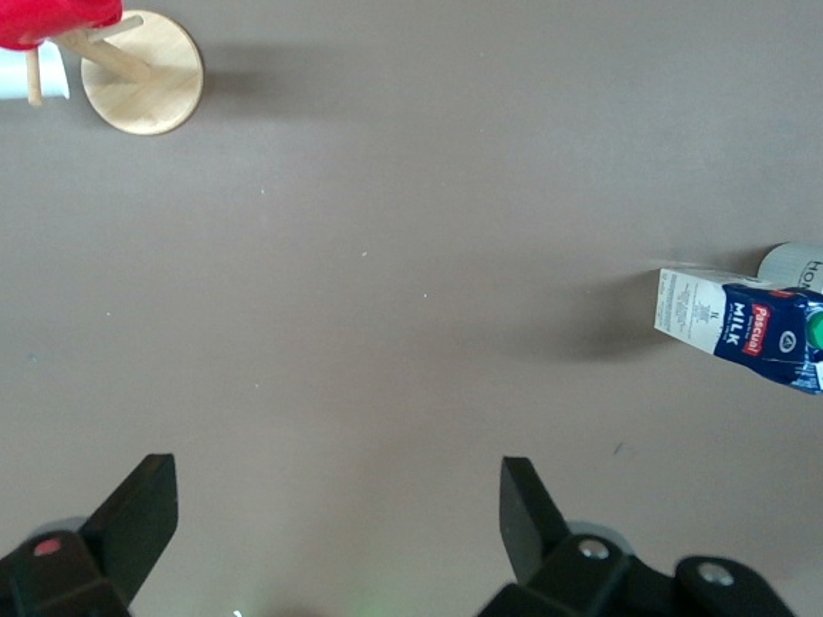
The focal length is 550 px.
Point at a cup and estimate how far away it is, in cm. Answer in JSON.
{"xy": [798, 263], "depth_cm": 56.6}
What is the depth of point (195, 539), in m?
0.68
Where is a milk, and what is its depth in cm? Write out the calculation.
Location: (739, 326)
Edges: (735, 362), (751, 280)
Apparent size = sqrt((751 - 735)^2 + (362 - 280)^2) = 84 px
Actual size: about 7.9 cm
Depth = focal length * actual size / apparent size = 550 * 7.9 / 84 = 51.7 cm
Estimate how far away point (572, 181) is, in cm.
60.3
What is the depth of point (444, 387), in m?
0.64
